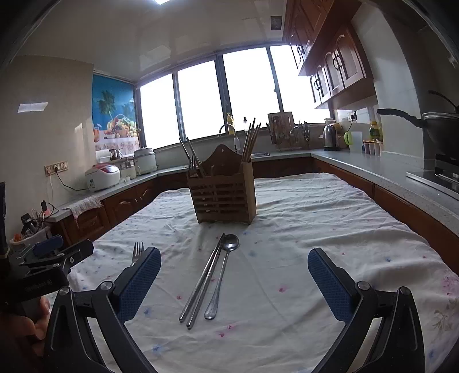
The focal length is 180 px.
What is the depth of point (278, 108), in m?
1.919
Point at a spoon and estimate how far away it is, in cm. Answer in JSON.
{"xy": [230, 242], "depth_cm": 31.1}
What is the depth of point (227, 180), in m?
0.387
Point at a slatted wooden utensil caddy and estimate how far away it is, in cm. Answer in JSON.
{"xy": [223, 196], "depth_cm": 40.3}
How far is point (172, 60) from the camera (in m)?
1.780
